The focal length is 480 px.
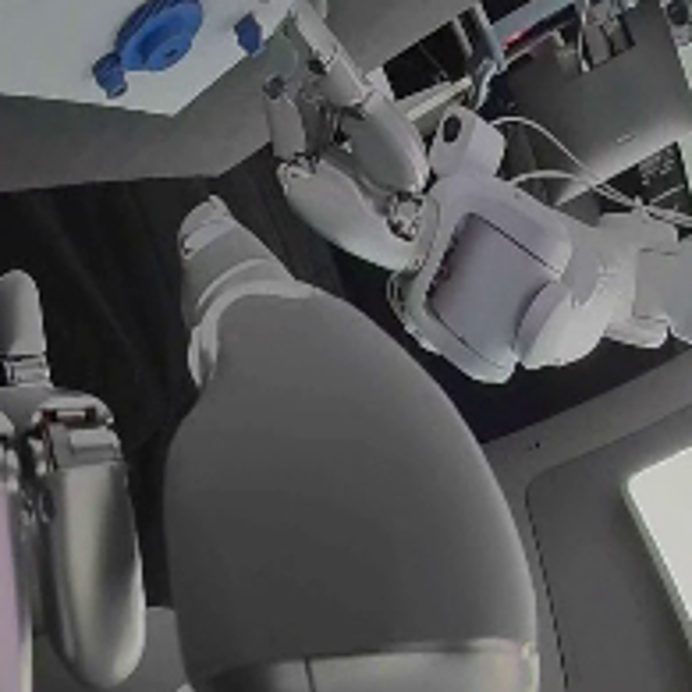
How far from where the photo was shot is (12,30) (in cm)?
17.5

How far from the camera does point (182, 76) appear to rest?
0.360m

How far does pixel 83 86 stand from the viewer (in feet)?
0.888

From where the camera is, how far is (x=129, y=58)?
0.854 feet

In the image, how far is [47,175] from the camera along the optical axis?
364 mm

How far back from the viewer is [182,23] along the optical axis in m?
0.258

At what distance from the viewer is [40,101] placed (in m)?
0.258
